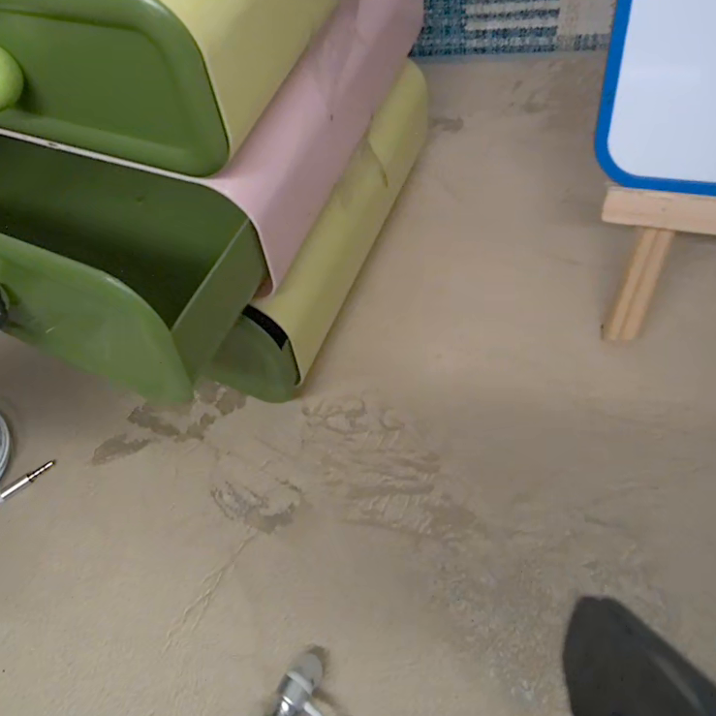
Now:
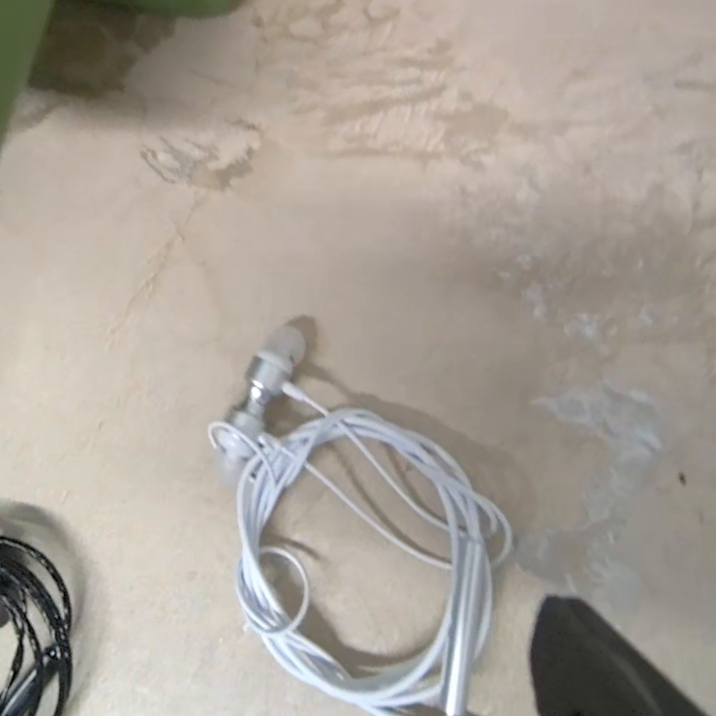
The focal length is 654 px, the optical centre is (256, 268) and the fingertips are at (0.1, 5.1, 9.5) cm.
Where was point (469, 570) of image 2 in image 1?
out of view
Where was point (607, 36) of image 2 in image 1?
[539, 474]
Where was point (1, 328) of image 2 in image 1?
[80, 616]
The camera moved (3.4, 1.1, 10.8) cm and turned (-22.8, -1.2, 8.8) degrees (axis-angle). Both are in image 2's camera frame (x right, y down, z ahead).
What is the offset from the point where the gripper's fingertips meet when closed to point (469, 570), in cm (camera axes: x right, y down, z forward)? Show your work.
Same point in image 1: out of view, so can't triangulate
Estimated depth: about 17.8 cm
Right of the camera: about 5.8 cm
Down from the camera: about 7.7 cm
Offset = (right, down, depth) - fingertips = (5.8, 7.7, 17.8) - (0.1, 5.1, 9.5) = (5.7, 2.6, 8.3) cm
Between the fingers? no
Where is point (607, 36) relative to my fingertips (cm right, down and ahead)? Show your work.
Same point in image 1: (539, 474)
Lens distortion: small, but non-square pixels can throw off triangulation
Estimated depth: about 20.6 cm
Right of the camera: about 11.1 cm
Down from the camera: about -6.8 cm
Offset = (right, down, depth) - fingertips = (11.1, -6.8, 20.6) - (0.1, 5.1, 9.5) = (11.0, -11.9, 11.1) cm
Between the fingers? no
